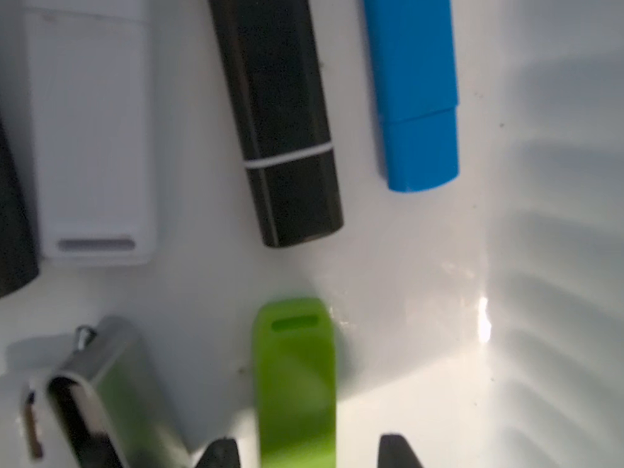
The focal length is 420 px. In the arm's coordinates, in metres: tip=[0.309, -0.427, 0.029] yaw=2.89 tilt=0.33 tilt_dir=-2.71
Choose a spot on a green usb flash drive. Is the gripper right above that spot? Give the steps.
Green usb flash drive: pixel (295, 384)
Spot straight below the gripper: (310, 418)
Gap right in the image ≈ -0.003 m
Gap up in the image ≈ 0.009 m
Image right, in the arm's axes = (cos(yaw), sin(yaw)) = (cos(2.89), sin(2.89)) = (-0.969, 0.249)
Image up, in the arm's axes = (-sin(yaw), cos(yaw)) = (-0.249, -0.969)
Move = gap right × image right + gap up × image up = -0.003 × (-0.969, 0.249) + 0.009 × (-0.249, -0.969) = (0.001, -0.009) m
Target = tip + move = (0.309, -0.427) + (0.001, -0.009) = (0.310, -0.436) m
Length of the move = √(0.001² + (-0.009)²) = 0.009 m
Lined up (within 0.02 m)? 0.009 < 0.02, so yes
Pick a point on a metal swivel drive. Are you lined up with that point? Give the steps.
Metal swivel drive: pixel (106, 416)
Spot straight below the gripper: (310, 418)
Gap right in the image ≈ -0.042 m
Gap up in the image ≈ 0.014 m
Image right, in the arm's axes = (cos(yaw), sin(yaw)) = (cos(2.89), sin(2.89)) = (-0.969, 0.249)
Image up, in the arm's axes = (-sin(yaw), cos(yaw)) = (-0.249, -0.969)
Move = gap right × image right + gap up × image up = -0.042 × (-0.969, 0.249) + 0.014 × (-0.249, -0.969) = (0.037, -0.024) m
Target = tip + move = (0.309, -0.427) + (0.037, -0.024) = (0.346, -0.451) m
Length of the move = √(0.037² + (-0.024)²) = 0.044 m
Lined up (within 0.02 m)? 0.044 ≥ 0.02, so no
